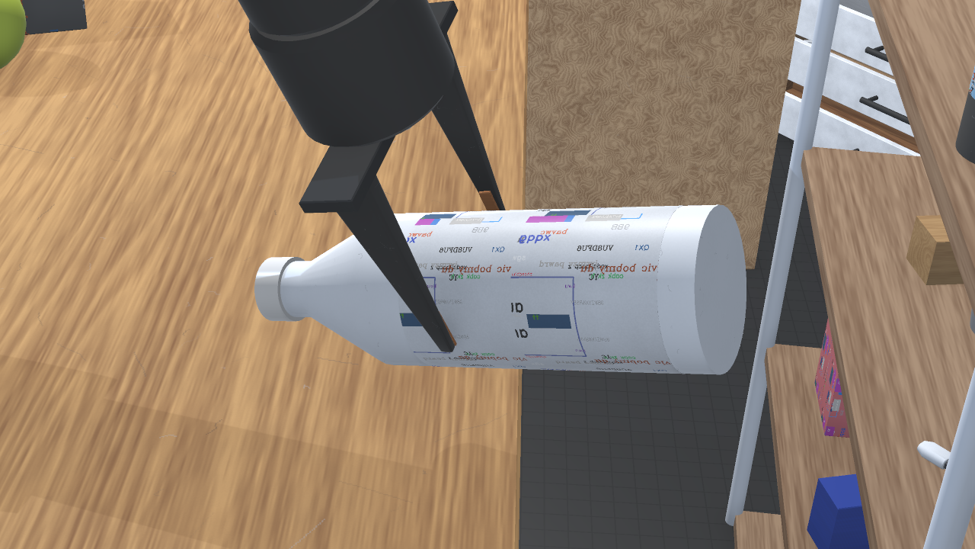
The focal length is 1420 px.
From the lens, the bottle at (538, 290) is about 56.6 centimetres away.
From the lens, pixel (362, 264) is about 60.6 centimetres away.
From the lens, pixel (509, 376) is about 75.1 centimetres away.
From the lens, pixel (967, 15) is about 114.3 centimetres away.
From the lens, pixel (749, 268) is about 229.2 centimetres away.
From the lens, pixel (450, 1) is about 57.2 centimetres away.
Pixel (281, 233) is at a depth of 86.4 centimetres.
